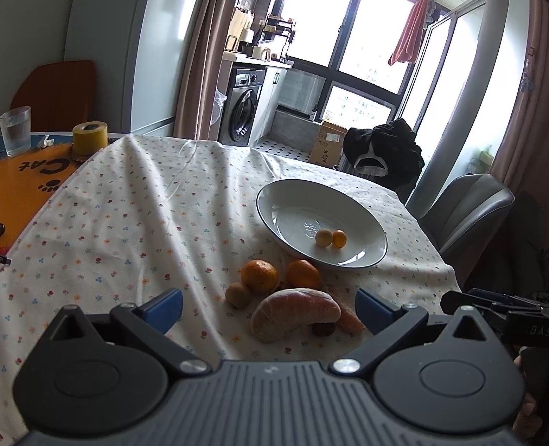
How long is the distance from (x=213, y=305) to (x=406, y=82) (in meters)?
2.956

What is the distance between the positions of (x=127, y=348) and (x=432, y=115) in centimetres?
210.7

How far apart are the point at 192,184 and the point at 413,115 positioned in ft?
6.940

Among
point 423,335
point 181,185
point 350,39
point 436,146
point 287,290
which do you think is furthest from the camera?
point 350,39

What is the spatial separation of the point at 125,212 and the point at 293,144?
278.0 centimetres

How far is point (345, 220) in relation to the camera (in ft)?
1.449

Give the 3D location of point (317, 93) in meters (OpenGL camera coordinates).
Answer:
(0.493, 1.486, -2.716)

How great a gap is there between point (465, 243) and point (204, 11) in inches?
60.57

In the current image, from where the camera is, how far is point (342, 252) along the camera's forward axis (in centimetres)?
38.0

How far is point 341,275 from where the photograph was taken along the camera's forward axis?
0.349 m

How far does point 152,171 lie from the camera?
413 millimetres

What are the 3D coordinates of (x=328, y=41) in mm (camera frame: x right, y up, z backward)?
(609, 2008, -2345)

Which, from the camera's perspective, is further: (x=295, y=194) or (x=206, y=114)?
(x=206, y=114)

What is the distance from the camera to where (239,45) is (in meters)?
1.855

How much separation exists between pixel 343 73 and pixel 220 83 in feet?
5.369

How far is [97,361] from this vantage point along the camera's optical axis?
0.051 m

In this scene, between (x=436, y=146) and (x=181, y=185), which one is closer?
(x=181, y=185)

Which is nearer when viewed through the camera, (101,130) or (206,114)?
(101,130)

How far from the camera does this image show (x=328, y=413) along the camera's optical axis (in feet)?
0.140

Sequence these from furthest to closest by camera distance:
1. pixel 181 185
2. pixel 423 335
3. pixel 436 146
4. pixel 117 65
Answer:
1. pixel 436 146
2. pixel 117 65
3. pixel 181 185
4. pixel 423 335

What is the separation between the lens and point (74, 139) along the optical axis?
0.400m

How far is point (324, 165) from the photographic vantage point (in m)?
2.619

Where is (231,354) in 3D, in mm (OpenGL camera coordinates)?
(-39, -122, -218)
